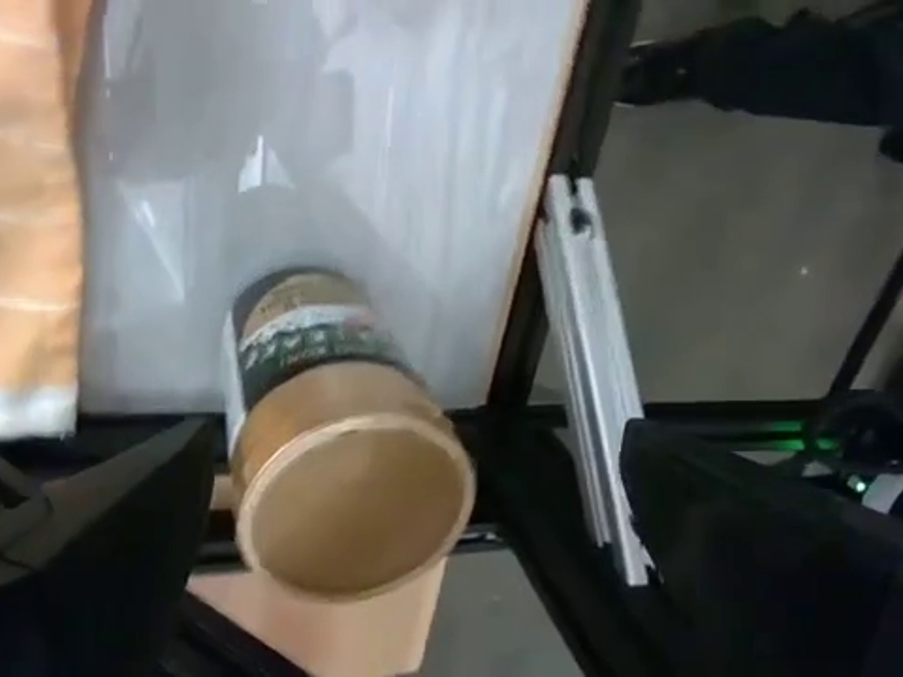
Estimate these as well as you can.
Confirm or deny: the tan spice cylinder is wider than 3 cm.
Yep

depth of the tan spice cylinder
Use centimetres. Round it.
Approximately 14 cm.

